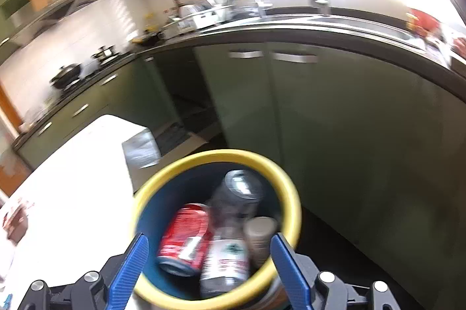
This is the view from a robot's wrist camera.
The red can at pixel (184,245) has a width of 0.07 m.
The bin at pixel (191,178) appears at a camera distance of 0.33 m.
